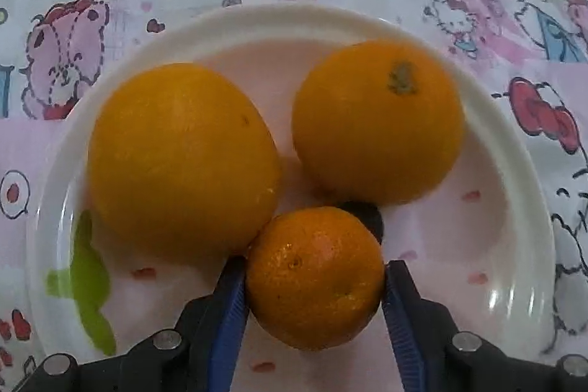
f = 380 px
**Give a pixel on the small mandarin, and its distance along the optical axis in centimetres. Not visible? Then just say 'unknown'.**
(316, 286), 10.1 cm

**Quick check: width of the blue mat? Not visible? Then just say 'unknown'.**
unknown

